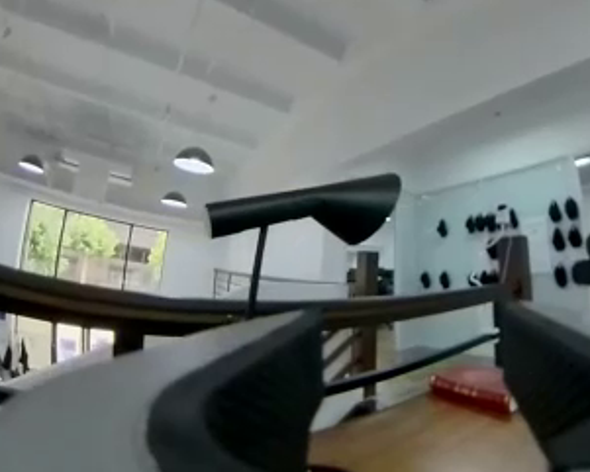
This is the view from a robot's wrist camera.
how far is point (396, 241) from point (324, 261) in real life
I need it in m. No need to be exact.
approximately 1.42 meters
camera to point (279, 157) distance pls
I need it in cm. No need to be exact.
approximately 477 centimeters
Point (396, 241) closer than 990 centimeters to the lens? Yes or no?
yes
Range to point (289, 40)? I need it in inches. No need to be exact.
approximately 126 inches
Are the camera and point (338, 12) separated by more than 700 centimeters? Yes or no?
no
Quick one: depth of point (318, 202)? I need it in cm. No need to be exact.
approximately 44 centimeters
